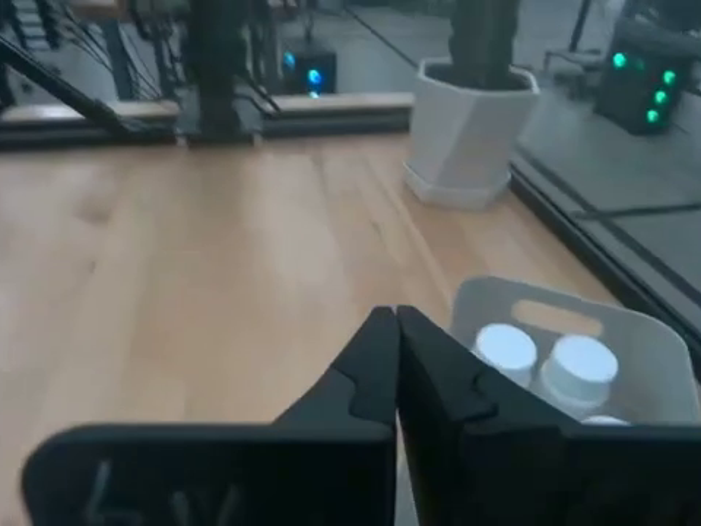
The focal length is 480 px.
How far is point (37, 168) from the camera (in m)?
0.615
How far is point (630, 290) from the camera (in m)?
0.428
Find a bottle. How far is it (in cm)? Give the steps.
Pixel: (579, 367)
Edge pixels: (550, 357), (610, 393)
Apparent size = √((610 - 550)² + (393 - 357)²) = 70 px
True size ≈ 4.0 cm
Distance = focal length × true size / apparent size = 480 × 4.0 / 70 = 27.4 cm
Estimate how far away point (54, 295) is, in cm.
41.7
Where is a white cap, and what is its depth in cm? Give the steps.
Pixel: (504, 348)
Edge pixels: (481, 331), (533, 366)
Apparent size = √((533 - 481)² + (366 - 331)²) = 63 px
True size ≈ 3.6 cm
Distance = focal length × true size / apparent size = 480 × 3.6 / 63 = 27.4 cm
